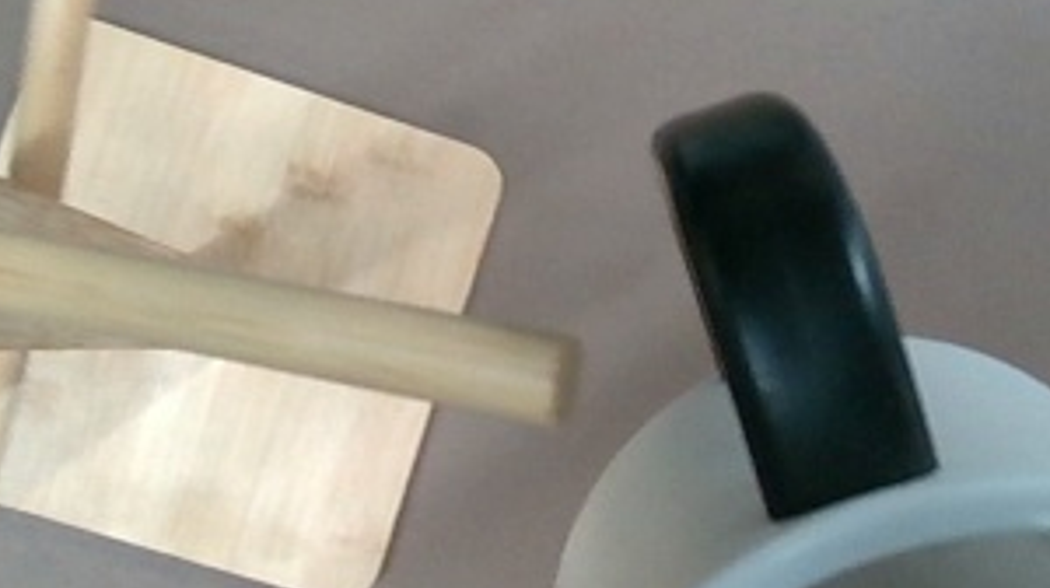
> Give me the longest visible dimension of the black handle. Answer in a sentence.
The real-world length of the black handle comes to approximately 1.6 inches.
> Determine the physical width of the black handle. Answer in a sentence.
The span of the black handle from edge to edge is 0.6 inches.
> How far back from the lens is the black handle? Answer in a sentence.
From the viewpoint of this photo, the black handle is 4.8 inches away.
